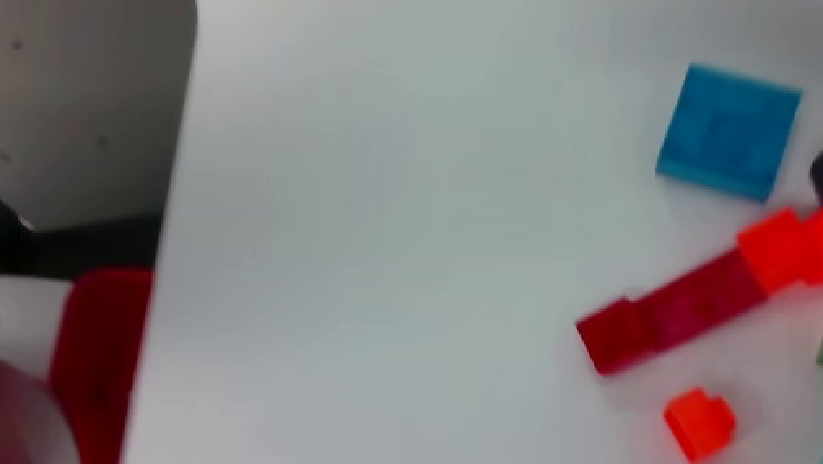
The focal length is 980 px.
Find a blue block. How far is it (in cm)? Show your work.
Pixel: (727, 132)
Edges: (672, 116), (784, 147)
Apparent span = sqrt((784 - 672)**2 + (147 - 116)**2) = 116 px
Physical span ~ 3.1 cm
Distance = focal length * physical span / apparent span = 980 * 3.1 / 116 = 26.2 cm
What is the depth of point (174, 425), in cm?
27.4
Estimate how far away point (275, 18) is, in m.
0.314
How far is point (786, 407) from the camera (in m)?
0.261
